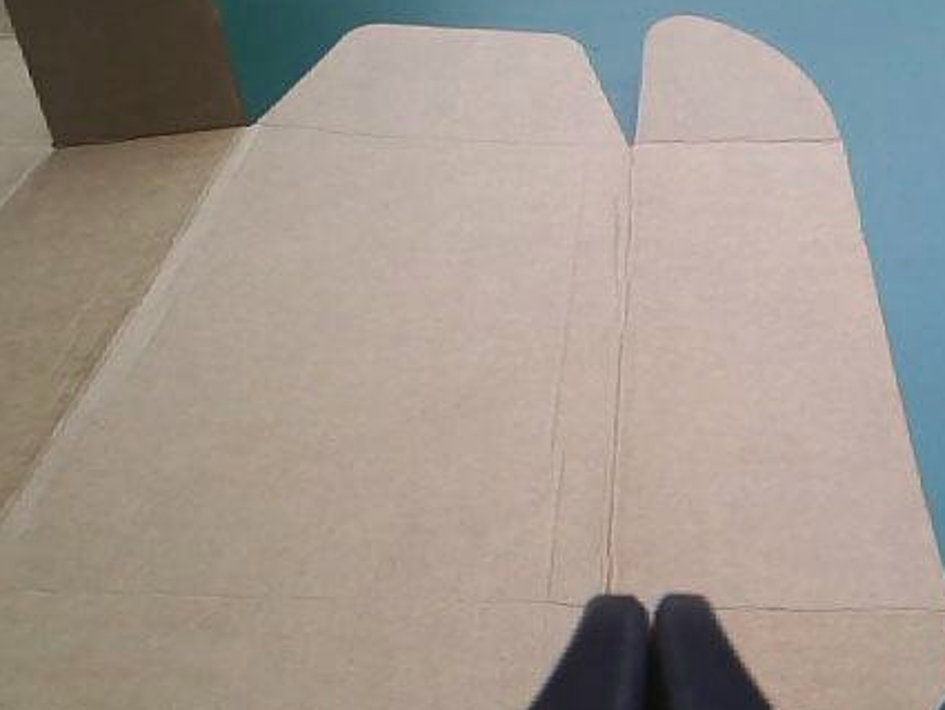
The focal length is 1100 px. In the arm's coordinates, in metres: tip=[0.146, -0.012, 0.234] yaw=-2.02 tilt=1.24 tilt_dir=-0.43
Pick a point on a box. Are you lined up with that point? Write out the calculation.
Box: pixel (374, 348)
Spot straight below the gripper: below the image
Offset right in the image ≈ -0.093 m
Offset up in the image ≈ 0.206 m
Image right, in the arm's axes = (cos(yaw), sin(yaw)) = (cos(-2.02), sin(-2.02)) = (-0.434, -0.901)
Image up, in the arm's axes = (-sin(yaw), cos(yaw)) = (0.901, -0.434)
Move = offset right * image right + offset up * image up = -0.093 * (-0.434, -0.901) + 0.206 * (0.901, -0.434) = (0.226, -0.006) m
Goal = tip + move = (0.146, -0.012) + (0.226, -0.006) = (0.372, -0.018) m
Distance to move = sqrt(0.226^2 + (-0.006)^2) = 0.226 m
Lined up (within 0.02 m)? 0.226 >= 0.02, so no
